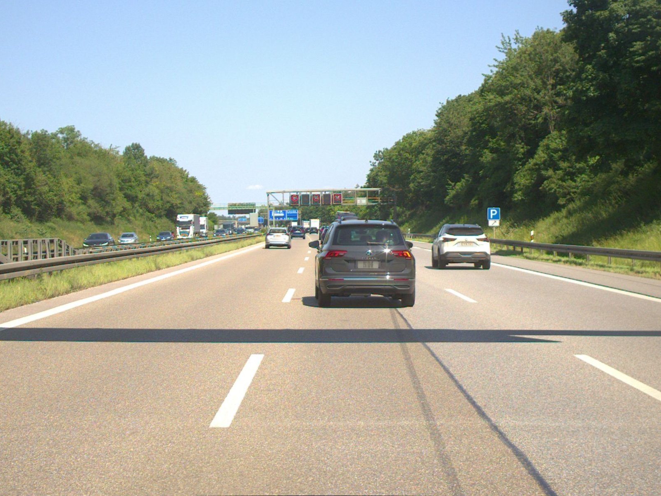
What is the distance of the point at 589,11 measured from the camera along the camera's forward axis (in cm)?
7221

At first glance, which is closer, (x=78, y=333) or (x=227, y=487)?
(x=227, y=487)

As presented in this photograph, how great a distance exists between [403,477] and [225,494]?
1.14m

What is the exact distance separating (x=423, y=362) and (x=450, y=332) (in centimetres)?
461

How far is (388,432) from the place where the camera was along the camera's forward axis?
1048cm

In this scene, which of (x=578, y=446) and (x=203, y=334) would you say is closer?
(x=578, y=446)

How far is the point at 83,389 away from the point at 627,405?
4918mm

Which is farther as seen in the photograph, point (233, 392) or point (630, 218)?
point (630, 218)

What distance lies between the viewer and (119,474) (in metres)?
8.68

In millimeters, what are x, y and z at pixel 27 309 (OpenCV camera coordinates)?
(-5353, 1084, 24928)

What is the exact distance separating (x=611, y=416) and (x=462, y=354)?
5528mm

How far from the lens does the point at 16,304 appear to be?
24615 millimetres

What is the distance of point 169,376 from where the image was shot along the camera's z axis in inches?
563

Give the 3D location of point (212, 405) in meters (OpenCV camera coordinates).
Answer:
(-1.00, 1.33, 12.00)

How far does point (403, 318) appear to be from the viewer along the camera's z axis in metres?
23.3

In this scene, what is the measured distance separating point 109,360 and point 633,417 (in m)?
6.90

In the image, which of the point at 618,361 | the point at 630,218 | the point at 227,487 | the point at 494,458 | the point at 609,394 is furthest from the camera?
the point at 630,218

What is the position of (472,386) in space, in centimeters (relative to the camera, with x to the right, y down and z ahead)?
(136, 131, 1355)

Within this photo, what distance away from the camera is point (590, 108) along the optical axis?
2763 inches

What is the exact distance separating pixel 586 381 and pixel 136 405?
181 inches

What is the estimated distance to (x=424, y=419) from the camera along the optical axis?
1123cm

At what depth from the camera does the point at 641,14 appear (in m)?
68.6

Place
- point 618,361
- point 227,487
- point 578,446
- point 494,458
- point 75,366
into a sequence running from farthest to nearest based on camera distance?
point 618,361 → point 75,366 → point 578,446 → point 494,458 → point 227,487
